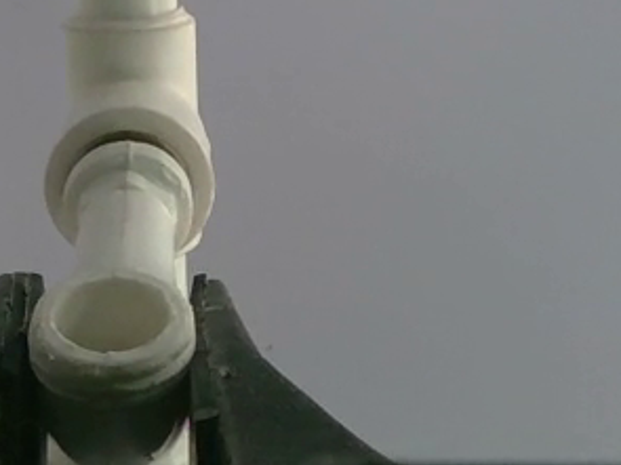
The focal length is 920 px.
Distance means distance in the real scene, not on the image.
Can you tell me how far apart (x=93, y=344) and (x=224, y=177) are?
0.601 metres

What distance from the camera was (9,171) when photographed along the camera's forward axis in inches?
27.15

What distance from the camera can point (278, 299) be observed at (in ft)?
2.385

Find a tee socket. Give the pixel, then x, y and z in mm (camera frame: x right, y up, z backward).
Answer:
(129, 116), at (-39, 25, -194)

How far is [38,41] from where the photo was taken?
0.694 meters

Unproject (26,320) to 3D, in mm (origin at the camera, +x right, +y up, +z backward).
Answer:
(-38, -12, -119)

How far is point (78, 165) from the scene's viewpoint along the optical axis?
0.187 metres

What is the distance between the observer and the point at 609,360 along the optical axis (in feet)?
2.551

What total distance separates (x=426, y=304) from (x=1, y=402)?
66.7cm

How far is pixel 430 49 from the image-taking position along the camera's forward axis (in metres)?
0.748

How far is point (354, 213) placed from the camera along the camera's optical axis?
73.7cm

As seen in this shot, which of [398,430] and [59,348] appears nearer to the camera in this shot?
[59,348]

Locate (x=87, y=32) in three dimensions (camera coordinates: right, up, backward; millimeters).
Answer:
(-52, 46, -205)

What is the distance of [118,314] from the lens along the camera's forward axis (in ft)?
0.408

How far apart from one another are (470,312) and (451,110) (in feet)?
0.526

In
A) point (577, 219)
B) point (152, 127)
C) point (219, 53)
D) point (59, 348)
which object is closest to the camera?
point (59, 348)

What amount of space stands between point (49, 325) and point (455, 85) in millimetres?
663
